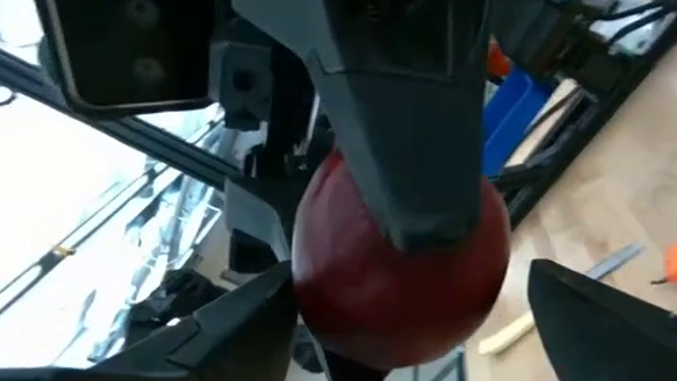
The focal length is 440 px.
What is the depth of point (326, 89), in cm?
7.9
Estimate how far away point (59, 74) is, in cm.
12.4
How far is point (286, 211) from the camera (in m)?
0.13
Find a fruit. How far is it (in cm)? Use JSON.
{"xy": [396, 261], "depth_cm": 7.6}
